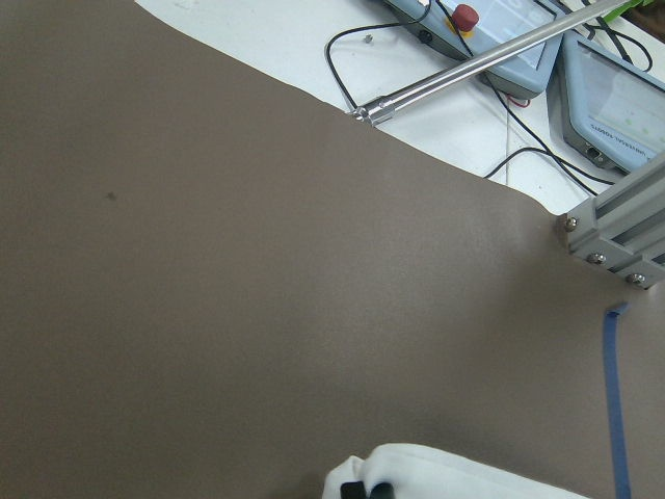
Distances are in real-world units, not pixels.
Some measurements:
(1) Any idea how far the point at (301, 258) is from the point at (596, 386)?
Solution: About 178 millimetres.
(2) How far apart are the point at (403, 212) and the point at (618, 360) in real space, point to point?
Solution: About 153 millimetres.
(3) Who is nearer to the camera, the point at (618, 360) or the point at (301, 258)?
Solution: The point at (301, 258).
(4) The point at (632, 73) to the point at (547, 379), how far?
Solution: About 621 millimetres.
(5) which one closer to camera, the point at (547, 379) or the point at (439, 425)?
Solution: The point at (439, 425).
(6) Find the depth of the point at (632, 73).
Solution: About 683 millimetres.
